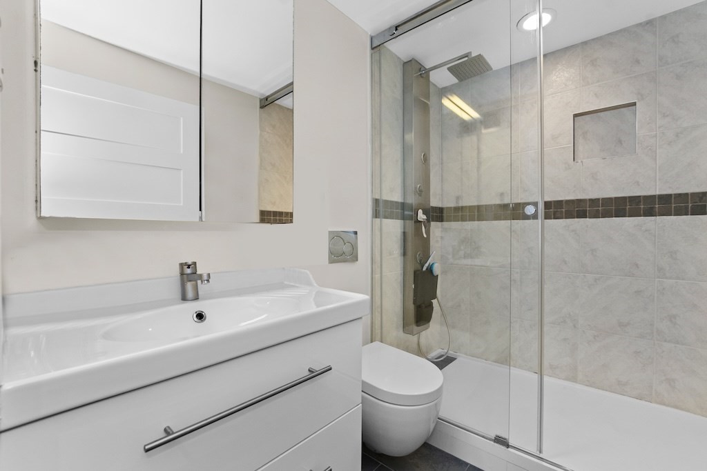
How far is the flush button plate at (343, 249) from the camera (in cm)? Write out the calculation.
Opposite edges: (343, 230), (343, 262)
Real span ~ 16.8 cm
Span in pixels = 262 - 230 = 32 px
Focal length ~ 290 px
Distance = focal length * real span / span in pixels = 290 * 16.8 / 32 = 152.2 cm
